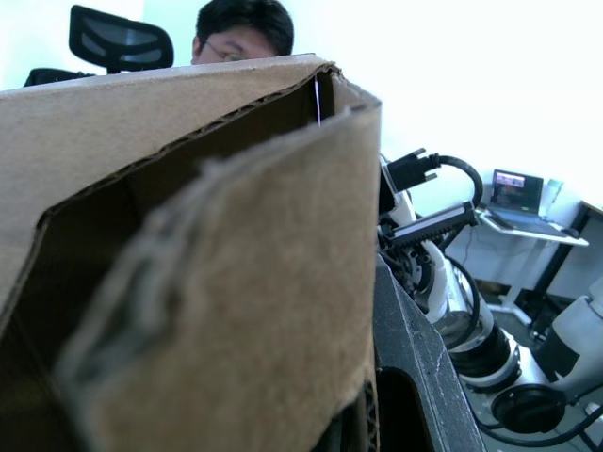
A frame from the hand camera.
Estimate the camera's range to point 205,414. Use millimeters. Answer in a sentence.
Answer: The z-distance from the camera to point 205,414 is 74 millimeters.
Would you say point 299,399 sits under 34 millimeters away from the camera? (yes/no)
Answer: no
Along the viewing direction, how far away is point 249,233? Use millimeters. Answer in a sentence.
Answer: The photo places point 249,233 at a depth of 79 millimeters.
Point 550,427 is further than point 178,363 by how much? Use millimeters. Answer in a sentence.
Answer: From the viewpoint, point 550,427 is farther than point 178,363 by approximately 283 millimeters.
From where this photo was taken, how far away is point 426,409? Use millimeters. Answer in a sentence.
Answer: Point 426,409 has a depth from the camera of 64 millimeters.
What's the camera depth reading for point 286,368? Use millimeters. Answer in a sentence.
Answer: Point 286,368 appears at a camera distance of 81 millimeters.
Give me the direct distance from point 249,233 to point 205,414. Use millimeters. Answer in a sentence.
Answer: The distance from point 249,233 to point 205,414 is 38 millimeters.
